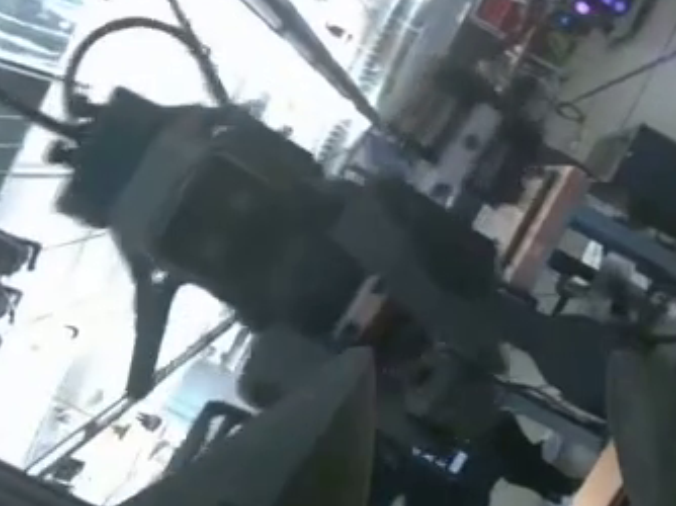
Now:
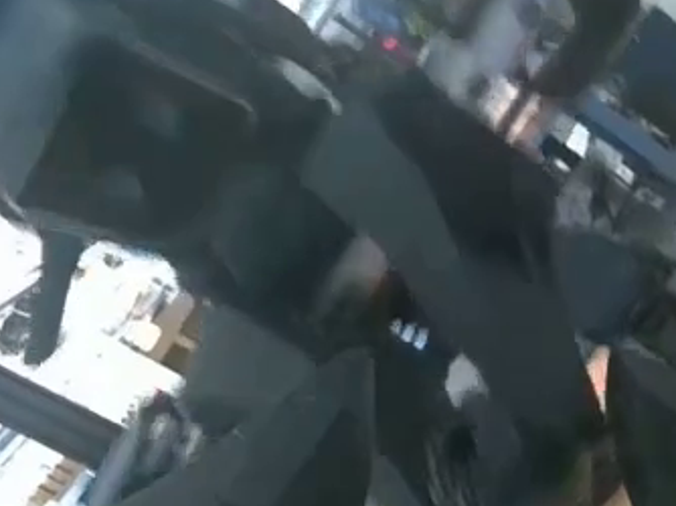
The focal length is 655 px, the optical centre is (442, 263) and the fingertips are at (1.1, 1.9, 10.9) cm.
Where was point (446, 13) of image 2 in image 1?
[423, 144]
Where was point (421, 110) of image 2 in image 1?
[402, 196]
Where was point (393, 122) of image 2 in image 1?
[386, 202]
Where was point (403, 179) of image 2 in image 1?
[396, 238]
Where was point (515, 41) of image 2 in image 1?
[464, 159]
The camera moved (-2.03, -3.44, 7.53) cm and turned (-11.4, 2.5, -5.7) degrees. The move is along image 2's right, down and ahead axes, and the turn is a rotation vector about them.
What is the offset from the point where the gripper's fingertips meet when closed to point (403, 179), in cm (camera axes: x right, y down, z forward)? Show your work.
Same point in image 1: (396, 238)
Lens distortion: small
Without the rotation = (396, 238) rotated by (11.4, -2.5, 5.7) degrees = (375, 98)
Shift in y = 98 - 179 = -81 px
Pixels from centre = 98 - 263 = -165 px
Depth = (focal length × move down - pixels from centre × move ahead) / shift = (655 × (-3.44) - (-165) × 7.53) / (-81) = (-2253.2 - (-1242.45)) / (-81) = -1010.75 / (-81) = 12.5 cm
Right of the camera = (x - centre x) × depth / focal length = (403 - 442) × 12.5 / 655 = -0.7 cm
Down from the camera = (y - centre y) × depth / focal length = (179 - 263) × 12.5 / 655 = -1.6 cm
Offset = (right, down, depth) - fingertips = (-0.7, -1.6, 12.5) - (1.1, 1.9, 10.9) = (-1.8, -3.5, 1.6) cm
Is that point where the fingertips would close? no
